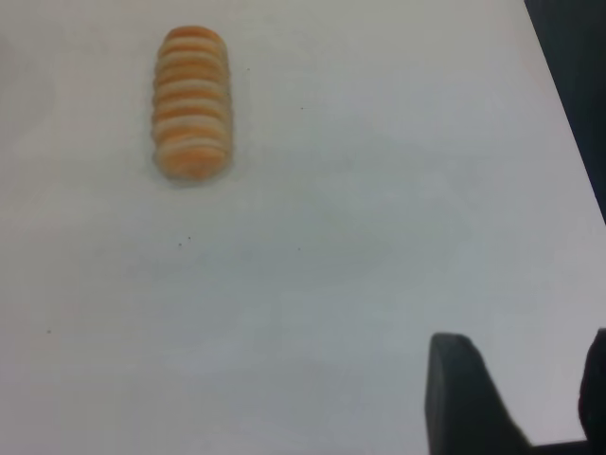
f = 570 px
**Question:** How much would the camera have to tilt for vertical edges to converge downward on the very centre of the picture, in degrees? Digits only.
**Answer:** 26

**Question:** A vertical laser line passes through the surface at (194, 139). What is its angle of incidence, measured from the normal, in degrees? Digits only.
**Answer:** 8

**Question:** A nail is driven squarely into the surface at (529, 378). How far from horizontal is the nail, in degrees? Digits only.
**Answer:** 90

